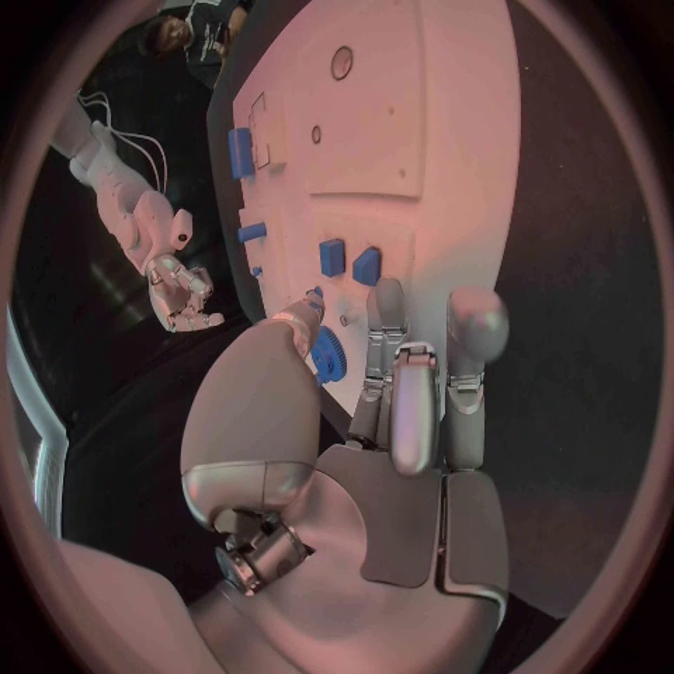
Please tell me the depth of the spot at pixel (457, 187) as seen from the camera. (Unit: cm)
7.5 centimeters
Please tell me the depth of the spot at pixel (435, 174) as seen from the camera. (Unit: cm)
8.0 centimeters
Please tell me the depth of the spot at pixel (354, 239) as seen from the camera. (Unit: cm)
13.5 centimeters
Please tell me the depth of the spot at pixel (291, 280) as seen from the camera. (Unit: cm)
24.0 centimeters
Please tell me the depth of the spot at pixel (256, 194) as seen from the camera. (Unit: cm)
23.8 centimeters
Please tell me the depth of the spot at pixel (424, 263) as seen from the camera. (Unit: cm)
10.7 centimeters
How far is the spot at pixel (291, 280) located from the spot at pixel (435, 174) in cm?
19.7 centimeters
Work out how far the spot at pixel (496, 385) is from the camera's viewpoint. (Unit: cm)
9.6 centimeters
